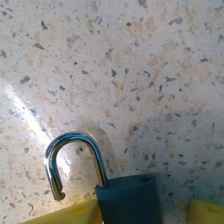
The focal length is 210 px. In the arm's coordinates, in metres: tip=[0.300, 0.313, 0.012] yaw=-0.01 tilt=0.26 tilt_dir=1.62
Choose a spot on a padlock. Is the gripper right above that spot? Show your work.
Padlock: at (131, 207)
Where the gripper would land: (145, 209)
Gap right in the image ≈ -0.005 m
Gap up in the image ≈ 0.009 m
Image right, in the arm's axes = (cos(yaw), sin(yaw)) = (cos(-0.01), sin(-0.01)) = (1.000, -0.010)
Image up, in the arm's axes = (-sin(yaw), cos(yaw)) = (0.010, 1.000)
Move = gap right × image right + gap up × image up = -0.005 × (1.000, -0.010) + 0.009 × (0.010, 1.000) = (-0.005, 0.009) m
Target = tip + move = (0.300, 0.313) + (-0.005, 0.009) = (0.295, 0.322) m
Length of the move = √((-0.005)² + 0.009²) = 0.010 m
Lined up (within 0.02 m)? 0.010 < 0.02, so yes
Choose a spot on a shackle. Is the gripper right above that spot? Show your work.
Shackle: at (74, 161)
Where the gripper would land: (145, 209)
Gap right in the image ≈ -0.030 m
Gap up in the image ≈ 0.023 m
Image right, in the arm's axes = (cos(yaw), sin(yaw)) = (cos(-0.01), sin(-0.01)) = (1.000, -0.010)
Image up, in the arm's axes = (-sin(yaw), cos(yaw)) = (0.010, 1.000)
Move = gap right × image right + gap up × image up = -0.030 × (1.000, -0.010) + 0.023 × (0.010, 1.000) = (-0.030, 0.023) m
Target = tip + move = (0.300, 0.313) + (-0.030, 0.023) = (0.270, 0.336) m
Length of the move = √((-0.030)² + 0.023²) = 0.038 m
Lined up (within 0.02 m)? 0.038 ≥ 0.02, so no
